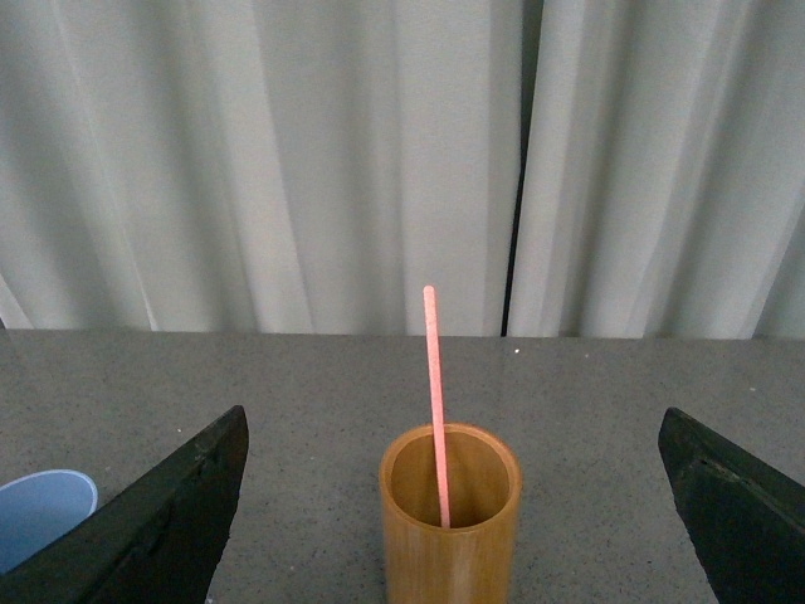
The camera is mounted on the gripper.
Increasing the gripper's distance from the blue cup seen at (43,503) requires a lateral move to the right.
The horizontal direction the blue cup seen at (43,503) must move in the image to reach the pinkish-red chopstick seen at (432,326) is right.
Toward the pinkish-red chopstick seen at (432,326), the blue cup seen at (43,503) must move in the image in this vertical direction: up.
